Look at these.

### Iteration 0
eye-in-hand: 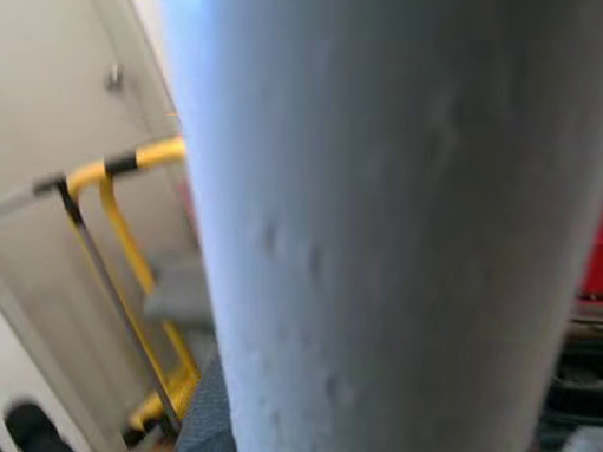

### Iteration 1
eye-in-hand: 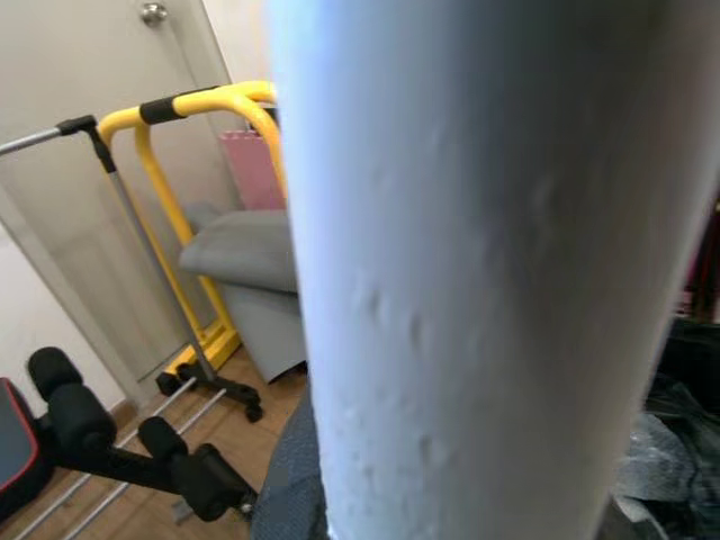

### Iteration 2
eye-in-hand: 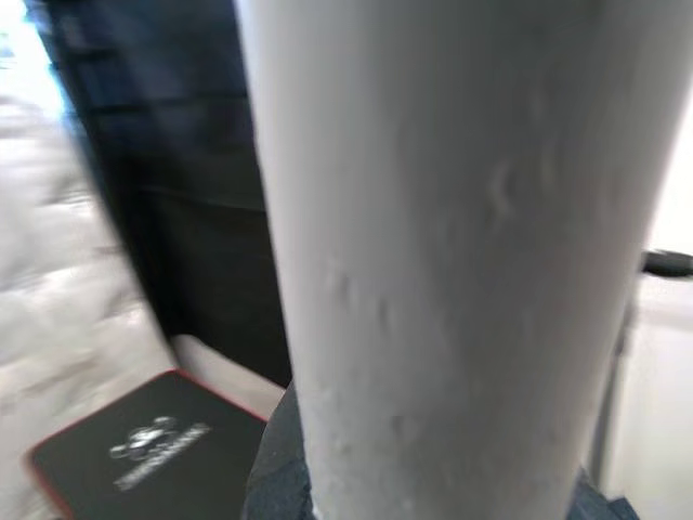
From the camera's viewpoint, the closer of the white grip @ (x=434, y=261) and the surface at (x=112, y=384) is the white grip @ (x=434, y=261).
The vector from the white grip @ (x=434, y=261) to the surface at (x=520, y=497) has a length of 5.1 centimeters.
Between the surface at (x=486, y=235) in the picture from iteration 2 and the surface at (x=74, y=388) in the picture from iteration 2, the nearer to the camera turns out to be the surface at (x=486, y=235) in the picture from iteration 2.
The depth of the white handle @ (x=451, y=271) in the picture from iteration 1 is 6.5 centimeters.
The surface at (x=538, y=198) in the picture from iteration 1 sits 6.1 centimeters from the camera.
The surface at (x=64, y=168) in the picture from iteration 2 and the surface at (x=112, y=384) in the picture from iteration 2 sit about 44.8 centimeters from each other.
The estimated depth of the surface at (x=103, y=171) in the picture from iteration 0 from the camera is 97.6 centimeters.
